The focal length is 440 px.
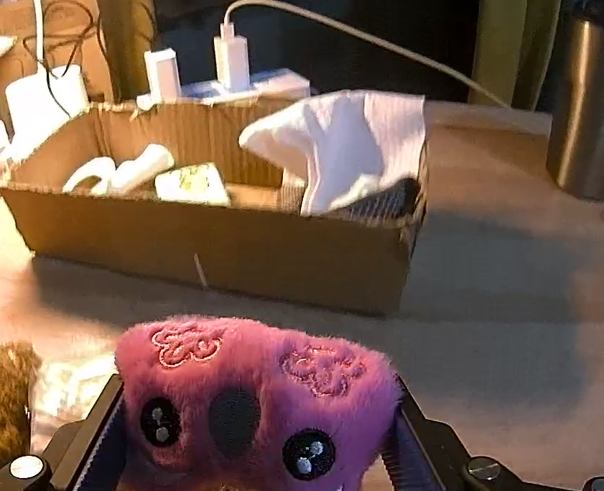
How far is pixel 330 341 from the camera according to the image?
109 mm

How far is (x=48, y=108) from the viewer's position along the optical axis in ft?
1.351

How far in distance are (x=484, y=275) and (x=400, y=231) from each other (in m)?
0.106

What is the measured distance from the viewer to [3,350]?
185 millimetres

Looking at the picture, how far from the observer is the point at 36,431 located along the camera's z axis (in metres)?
0.145

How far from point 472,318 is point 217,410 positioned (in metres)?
0.186

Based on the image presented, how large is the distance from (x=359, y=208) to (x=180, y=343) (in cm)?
13.5

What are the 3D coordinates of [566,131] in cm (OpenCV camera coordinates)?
(23.0, -9.9, 32.3)

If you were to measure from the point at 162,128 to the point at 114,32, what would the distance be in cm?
27.3

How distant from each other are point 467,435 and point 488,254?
5.45 inches

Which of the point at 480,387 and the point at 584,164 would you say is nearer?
the point at 480,387

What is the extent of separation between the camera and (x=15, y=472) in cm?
6.3

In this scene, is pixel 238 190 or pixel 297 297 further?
pixel 238 190

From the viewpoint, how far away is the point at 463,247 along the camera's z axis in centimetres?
28.8

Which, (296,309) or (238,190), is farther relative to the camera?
(238,190)

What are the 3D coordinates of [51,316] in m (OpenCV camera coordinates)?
(-0.153, 0.043, 0.238)

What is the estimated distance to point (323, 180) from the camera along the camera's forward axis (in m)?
0.253

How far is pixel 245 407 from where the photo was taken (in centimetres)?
9.5

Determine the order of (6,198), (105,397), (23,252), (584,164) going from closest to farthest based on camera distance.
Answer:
(105,397), (6,198), (23,252), (584,164)

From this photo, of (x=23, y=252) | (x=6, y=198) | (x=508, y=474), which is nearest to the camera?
(x=508, y=474)

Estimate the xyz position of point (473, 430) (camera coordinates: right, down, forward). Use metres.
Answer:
(0.082, 0.084, 0.183)

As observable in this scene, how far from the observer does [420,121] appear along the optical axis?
0.836 ft

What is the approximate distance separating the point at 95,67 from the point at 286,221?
409 millimetres
